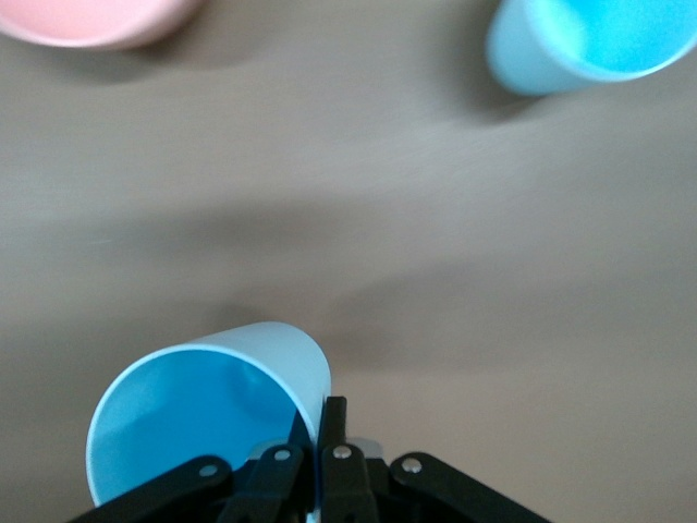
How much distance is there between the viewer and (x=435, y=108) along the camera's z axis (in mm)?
252

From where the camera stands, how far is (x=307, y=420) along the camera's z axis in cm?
13.4

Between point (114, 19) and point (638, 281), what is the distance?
0.359m

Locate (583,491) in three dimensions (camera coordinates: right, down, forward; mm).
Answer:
(166, 163, 298)

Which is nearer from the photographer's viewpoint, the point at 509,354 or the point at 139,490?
the point at 139,490

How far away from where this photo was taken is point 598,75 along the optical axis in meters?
0.175

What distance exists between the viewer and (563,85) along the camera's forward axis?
0.205 m

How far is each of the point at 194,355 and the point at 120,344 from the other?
129mm

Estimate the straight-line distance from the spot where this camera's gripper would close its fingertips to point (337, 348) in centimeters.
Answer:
11.5

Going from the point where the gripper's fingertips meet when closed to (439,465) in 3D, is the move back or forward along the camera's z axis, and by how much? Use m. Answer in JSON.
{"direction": "back", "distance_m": 0.055}

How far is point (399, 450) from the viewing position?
292mm

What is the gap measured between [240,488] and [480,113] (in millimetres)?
232

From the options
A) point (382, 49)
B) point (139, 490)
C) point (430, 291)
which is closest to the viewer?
point (139, 490)

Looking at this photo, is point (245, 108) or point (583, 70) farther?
point (245, 108)

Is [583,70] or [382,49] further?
[382,49]

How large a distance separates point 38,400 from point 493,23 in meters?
0.380

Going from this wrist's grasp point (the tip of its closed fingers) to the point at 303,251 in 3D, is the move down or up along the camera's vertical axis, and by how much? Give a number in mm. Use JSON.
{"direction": "up", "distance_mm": 67}

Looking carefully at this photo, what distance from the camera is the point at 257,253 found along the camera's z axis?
10.54 inches

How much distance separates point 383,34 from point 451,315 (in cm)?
17.6

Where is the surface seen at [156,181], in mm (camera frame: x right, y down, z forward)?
(-121, -51, 260)

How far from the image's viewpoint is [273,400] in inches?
8.50

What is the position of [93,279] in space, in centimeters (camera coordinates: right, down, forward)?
(-16.7, 1.1, 27.1)

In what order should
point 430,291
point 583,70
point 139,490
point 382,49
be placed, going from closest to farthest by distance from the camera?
point 139,490, point 583,70, point 382,49, point 430,291

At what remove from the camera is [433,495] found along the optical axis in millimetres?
97

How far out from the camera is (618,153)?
25.6cm

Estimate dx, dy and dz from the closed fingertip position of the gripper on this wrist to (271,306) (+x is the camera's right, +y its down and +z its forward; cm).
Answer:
(-4.1, -3.2, 11.0)

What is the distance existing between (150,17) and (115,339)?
0.195 m
